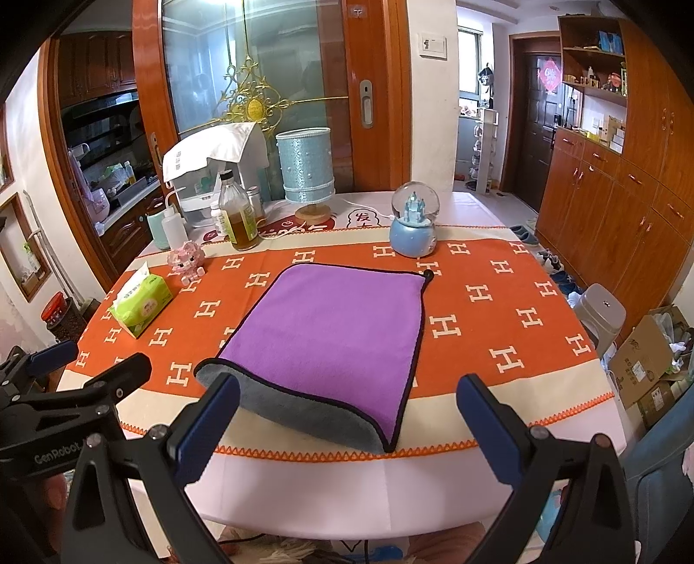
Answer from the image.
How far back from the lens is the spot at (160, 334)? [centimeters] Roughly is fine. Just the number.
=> 43
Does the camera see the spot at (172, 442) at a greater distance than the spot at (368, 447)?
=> no
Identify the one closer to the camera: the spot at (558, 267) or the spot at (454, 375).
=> spot at (454, 375)
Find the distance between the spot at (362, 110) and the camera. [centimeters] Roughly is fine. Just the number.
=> 67
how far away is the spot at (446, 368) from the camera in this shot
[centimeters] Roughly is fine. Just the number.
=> 35
